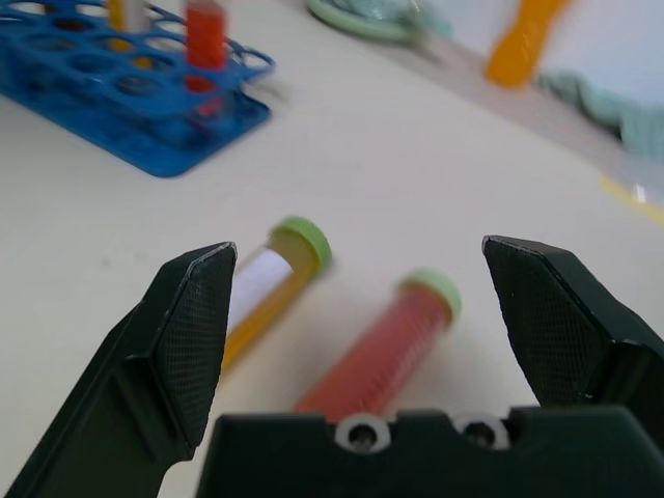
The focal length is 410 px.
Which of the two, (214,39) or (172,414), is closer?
(172,414)

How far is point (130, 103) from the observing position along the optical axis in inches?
8.99

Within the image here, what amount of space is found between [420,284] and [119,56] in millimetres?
233

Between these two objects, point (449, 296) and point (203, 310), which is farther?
point (449, 296)

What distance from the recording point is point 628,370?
0.200ft

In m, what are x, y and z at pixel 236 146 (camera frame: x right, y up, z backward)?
(-0.065, 0.072, -0.294)

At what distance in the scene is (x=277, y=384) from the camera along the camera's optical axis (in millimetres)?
176

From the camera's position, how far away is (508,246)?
9.1cm

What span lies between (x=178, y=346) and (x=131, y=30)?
302 millimetres

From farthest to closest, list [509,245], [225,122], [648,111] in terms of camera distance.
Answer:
[648,111]
[225,122]
[509,245]

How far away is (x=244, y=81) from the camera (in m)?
0.291

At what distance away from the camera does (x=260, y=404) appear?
16.8 centimetres

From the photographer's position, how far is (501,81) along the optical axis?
1.798 ft

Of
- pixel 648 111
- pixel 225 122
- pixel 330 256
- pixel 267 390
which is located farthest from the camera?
pixel 648 111

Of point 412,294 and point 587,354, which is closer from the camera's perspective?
point 587,354

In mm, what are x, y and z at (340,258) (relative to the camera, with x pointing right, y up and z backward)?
(8, -6, -236)

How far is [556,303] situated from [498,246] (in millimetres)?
26

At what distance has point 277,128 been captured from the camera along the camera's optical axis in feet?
1.062

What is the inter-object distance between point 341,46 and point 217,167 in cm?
31.0

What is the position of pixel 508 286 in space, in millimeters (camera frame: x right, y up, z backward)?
(40, -9, -91)

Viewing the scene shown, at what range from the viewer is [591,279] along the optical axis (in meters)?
0.071

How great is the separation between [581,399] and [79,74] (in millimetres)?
273

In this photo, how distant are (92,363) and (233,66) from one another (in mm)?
272
